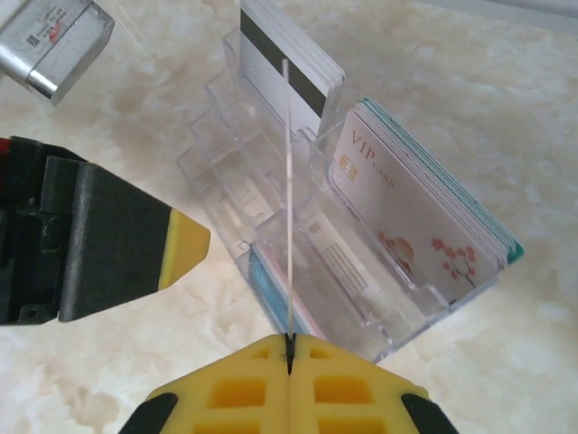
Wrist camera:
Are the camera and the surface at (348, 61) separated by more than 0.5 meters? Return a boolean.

false

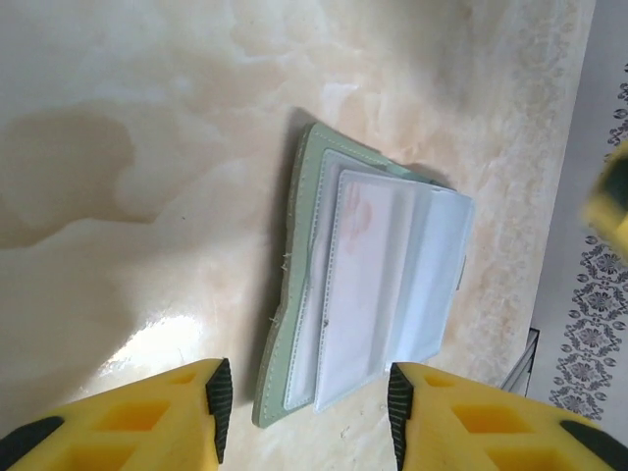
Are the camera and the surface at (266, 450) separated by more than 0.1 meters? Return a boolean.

true

